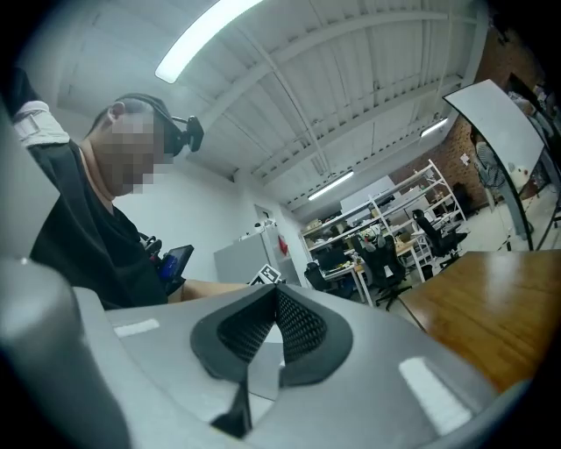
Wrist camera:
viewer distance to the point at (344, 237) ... 2.95 m
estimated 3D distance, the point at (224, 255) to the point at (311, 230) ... 2.49 m
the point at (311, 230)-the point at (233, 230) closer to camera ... the point at (233, 230)
